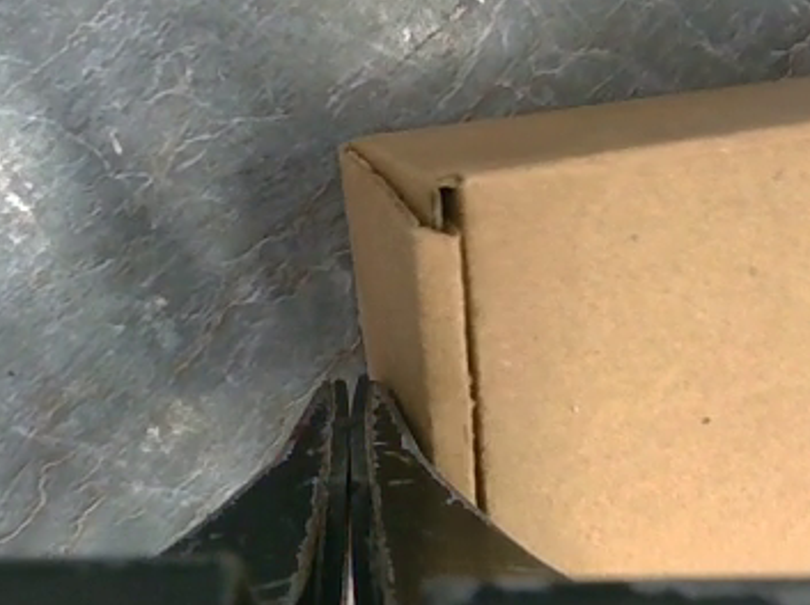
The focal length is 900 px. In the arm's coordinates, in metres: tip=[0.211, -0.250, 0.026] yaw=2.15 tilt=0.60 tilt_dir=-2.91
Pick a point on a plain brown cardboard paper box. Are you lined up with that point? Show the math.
Plain brown cardboard paper box: at (753, 328)
Going straight down, the gripper lands at: (327, 367)
Error right in the picture ≈ 0.051 m
Error up in the picture ≈ 0.020 m
Picture right, in the arm's axes = (cos(yaw), sin(yaw)) = (cos(2.15), sin(2.15)) = (-0.547, 0.837)
Picture up, in the arm's axes = (-sin(yaw), cos(yaw)) = (-0.837, -0.547)
Move = error right * picture right + error up * picture up = 0.051 * (-0.547, 0.837) + 0.020 * (-0.837, -0.547) = (-0.045, 0.032) m
New position = tip + move = (0.211, -0.250) + (-0.045, 0.032) = (0.166, -0.218) m
Distance to move = sqrt((-0.045)^2 + 0.032^2) = 0.055 m
Lined up (within 0.02 m)? 0.055 >= 0.02, so no
